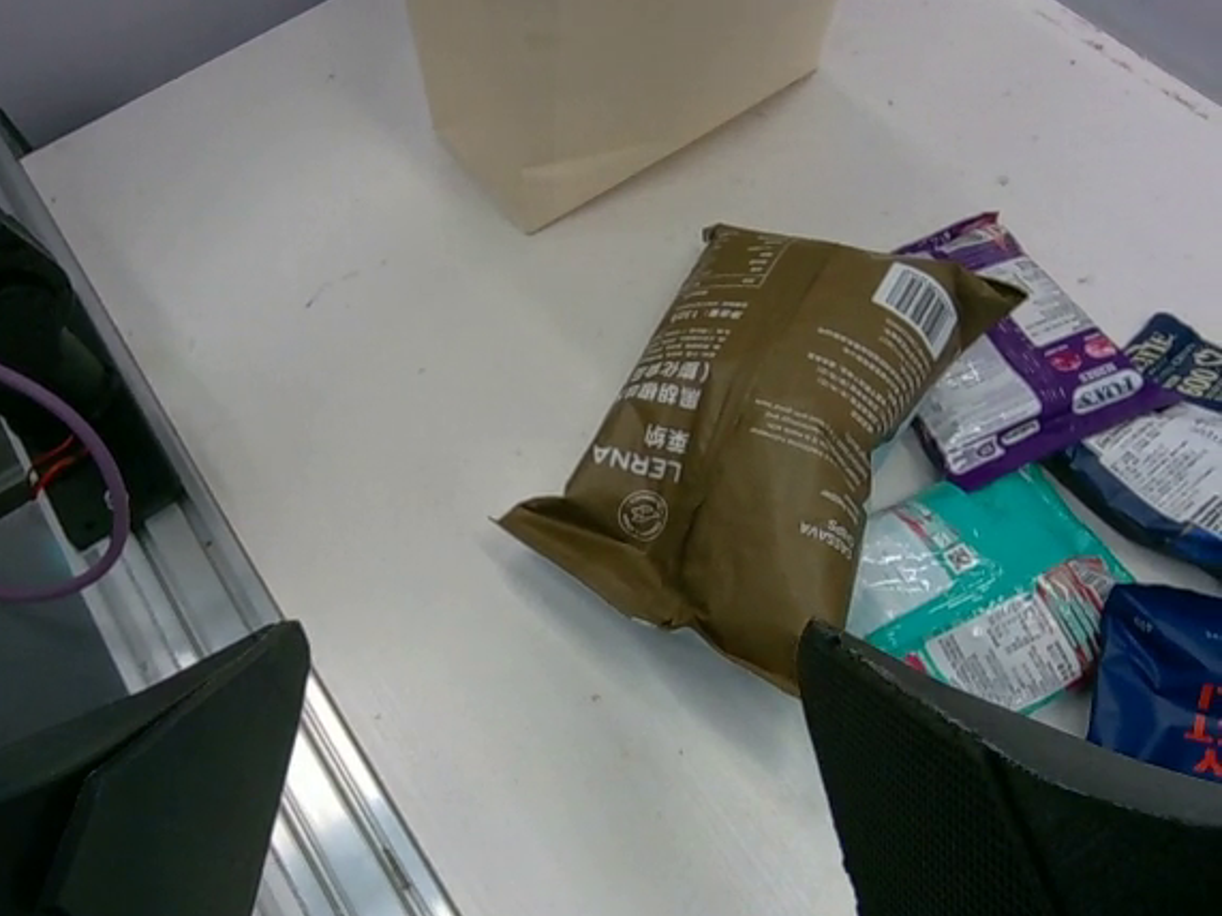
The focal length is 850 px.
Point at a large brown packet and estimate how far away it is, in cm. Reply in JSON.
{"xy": [784, 454], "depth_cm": 37.8}
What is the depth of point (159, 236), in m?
0.589
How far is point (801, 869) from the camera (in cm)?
39.9
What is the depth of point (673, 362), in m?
0.419
